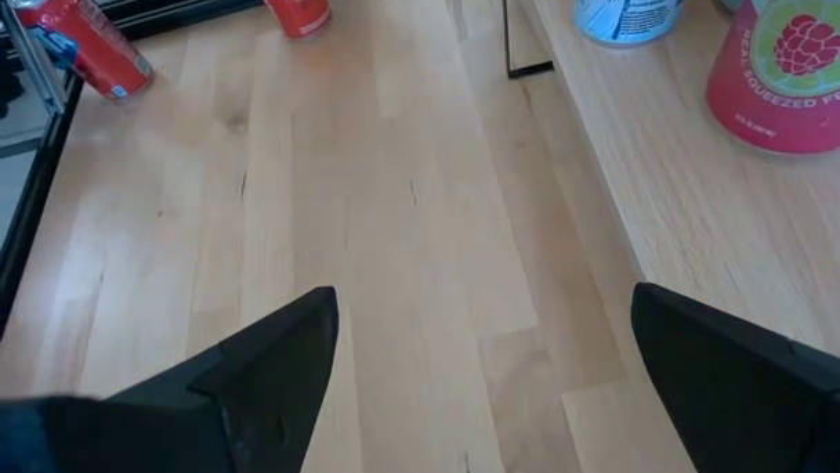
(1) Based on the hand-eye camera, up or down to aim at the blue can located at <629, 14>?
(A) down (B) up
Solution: B
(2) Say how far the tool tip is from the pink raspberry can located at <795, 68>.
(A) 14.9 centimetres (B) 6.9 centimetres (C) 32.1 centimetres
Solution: A
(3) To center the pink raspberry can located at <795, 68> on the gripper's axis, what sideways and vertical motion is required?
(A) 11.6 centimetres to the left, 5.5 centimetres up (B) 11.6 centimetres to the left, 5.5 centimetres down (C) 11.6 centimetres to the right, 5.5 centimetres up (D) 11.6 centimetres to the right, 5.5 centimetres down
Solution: C
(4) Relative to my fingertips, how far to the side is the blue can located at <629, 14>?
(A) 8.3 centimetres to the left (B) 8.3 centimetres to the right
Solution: B
